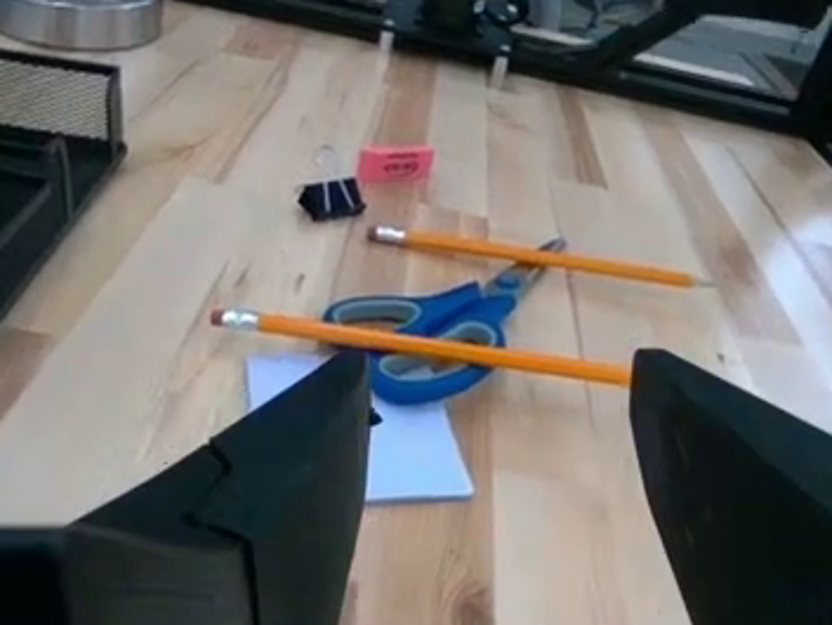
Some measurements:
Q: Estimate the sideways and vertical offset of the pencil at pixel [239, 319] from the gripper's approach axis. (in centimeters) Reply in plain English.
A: The alignment correction needed for the pencil at pixel [239, 319] in the tool frame is 9.3 centimetres left and 7.8 centimetres down.
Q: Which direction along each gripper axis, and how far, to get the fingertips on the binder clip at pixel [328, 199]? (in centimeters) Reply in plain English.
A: Move 7.1 centimetres left, 6.0 centimetres down and 31.3 centimetres forward.
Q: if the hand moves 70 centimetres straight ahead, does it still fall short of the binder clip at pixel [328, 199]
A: No
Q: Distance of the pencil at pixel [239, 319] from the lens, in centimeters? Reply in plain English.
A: 31.8 centimetres.
